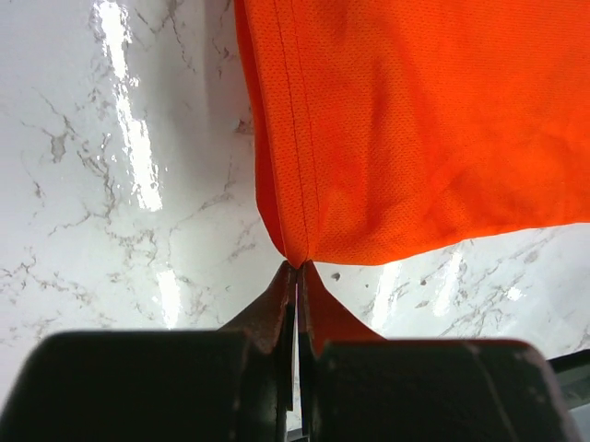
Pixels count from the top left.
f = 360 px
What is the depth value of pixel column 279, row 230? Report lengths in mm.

About 136 millimeters from the camera.

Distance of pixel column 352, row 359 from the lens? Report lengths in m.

0.032 meters, roughly.

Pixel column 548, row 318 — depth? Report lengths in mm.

About 340 millimeters from the camera.

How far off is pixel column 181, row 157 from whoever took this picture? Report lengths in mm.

About 155 millimeters from the camera.

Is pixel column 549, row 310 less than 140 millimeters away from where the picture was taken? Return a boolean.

false

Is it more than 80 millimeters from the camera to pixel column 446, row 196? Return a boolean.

true

